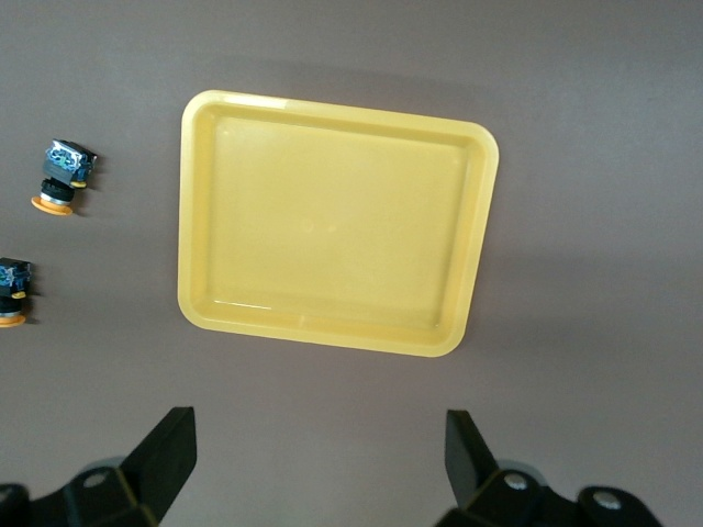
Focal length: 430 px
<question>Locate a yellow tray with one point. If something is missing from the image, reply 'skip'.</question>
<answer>317,329</answer>
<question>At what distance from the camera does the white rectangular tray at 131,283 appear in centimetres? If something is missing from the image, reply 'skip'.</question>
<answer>skip</answer>
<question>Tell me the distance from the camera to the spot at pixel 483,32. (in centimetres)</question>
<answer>Around 43.9 cm.</answer>
